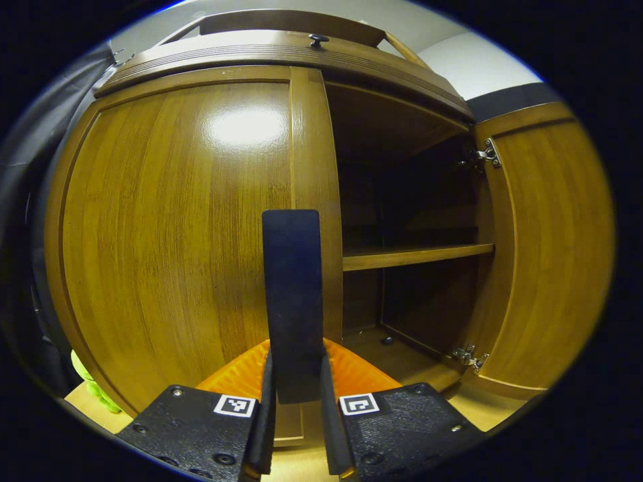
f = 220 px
The distance between the lens and the spot at pixel [222, 137] is 12.2 centimetres.
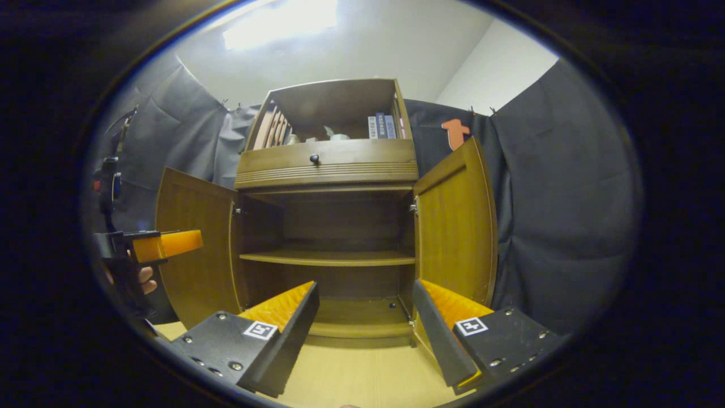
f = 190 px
The distance between the lens and the spot at pixel [379, 128] is 84.3 centimetres.
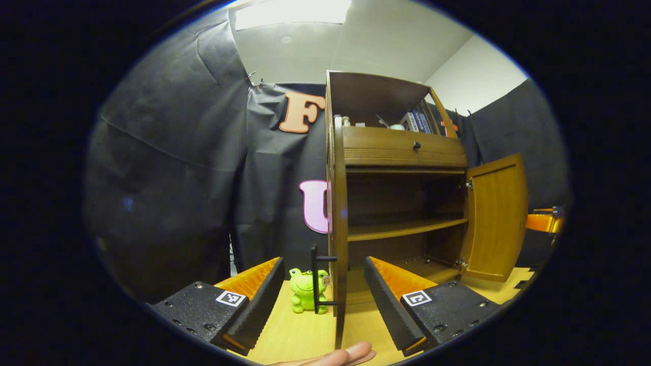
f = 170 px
The distance between the lens and the spot at pixel [390, 267] is 11.7 centimetres.
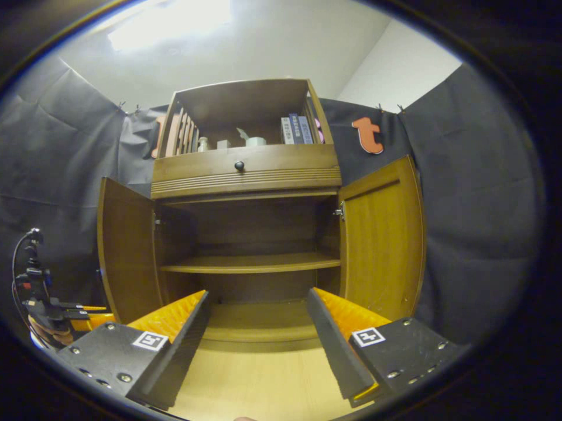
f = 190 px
The distance between the lens and the spot at pixel [183, 93] is 60.7 centimetres.
